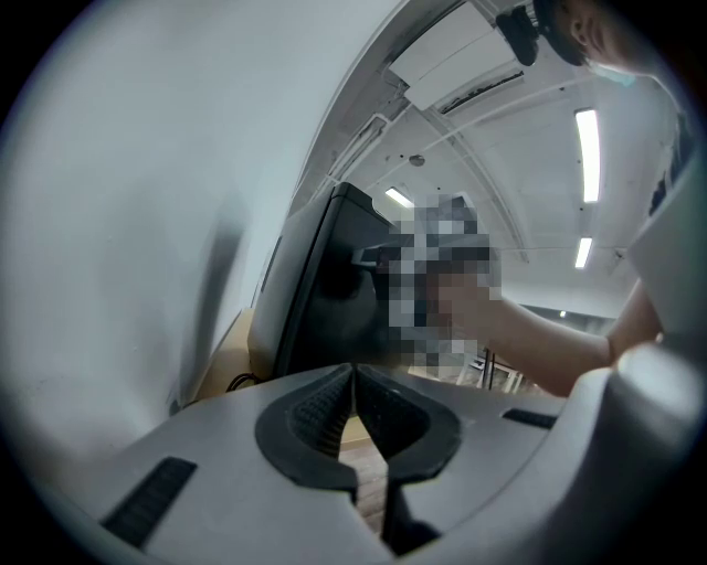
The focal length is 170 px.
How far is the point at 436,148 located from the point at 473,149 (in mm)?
619

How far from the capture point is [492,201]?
2.488 meters

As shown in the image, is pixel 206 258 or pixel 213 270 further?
pixel 213 270

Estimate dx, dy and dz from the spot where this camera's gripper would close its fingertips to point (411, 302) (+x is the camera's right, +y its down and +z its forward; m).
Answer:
(0.055, -0.031, 0.065)

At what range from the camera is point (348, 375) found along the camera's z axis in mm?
100

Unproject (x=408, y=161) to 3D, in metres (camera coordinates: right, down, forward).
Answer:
(0.731, -1.621, 1.891)

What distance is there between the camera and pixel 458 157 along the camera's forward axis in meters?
1.938

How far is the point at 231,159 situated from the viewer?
0.195 meters

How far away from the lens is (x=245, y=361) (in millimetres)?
437

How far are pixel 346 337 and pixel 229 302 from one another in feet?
1.681

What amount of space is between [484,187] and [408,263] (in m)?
3.501

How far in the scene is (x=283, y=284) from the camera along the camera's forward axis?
13.45 inches

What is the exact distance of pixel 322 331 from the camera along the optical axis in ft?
0.913

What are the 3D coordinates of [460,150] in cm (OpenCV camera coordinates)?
(158.3, -196.5, 184.4)

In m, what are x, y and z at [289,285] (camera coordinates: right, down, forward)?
(-0.120, 0.005, 0.304)

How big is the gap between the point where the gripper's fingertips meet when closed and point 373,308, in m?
0.232

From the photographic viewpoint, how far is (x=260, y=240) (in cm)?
87.6

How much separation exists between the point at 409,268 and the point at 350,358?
9.21 inches

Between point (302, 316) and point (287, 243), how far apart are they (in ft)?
0.811

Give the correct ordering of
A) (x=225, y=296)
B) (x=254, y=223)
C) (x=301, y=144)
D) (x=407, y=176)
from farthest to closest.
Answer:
(x=407, y=176) → (x=301, y=144) → (x=254, y=223) → (x=225, y=296)

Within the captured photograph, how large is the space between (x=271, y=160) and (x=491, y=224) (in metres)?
4.810

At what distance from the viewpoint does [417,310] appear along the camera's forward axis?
0.172 m

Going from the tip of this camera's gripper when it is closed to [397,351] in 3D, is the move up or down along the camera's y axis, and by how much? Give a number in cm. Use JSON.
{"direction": "down", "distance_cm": 13.1}

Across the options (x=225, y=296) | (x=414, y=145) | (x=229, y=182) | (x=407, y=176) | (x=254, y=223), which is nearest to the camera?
(x=229, y=182)

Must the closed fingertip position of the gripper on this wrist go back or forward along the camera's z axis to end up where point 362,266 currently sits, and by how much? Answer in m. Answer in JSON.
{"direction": "forward", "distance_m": 0.125}

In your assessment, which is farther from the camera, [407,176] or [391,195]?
[407,176]

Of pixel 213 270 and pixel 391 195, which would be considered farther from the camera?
pixel 391 195
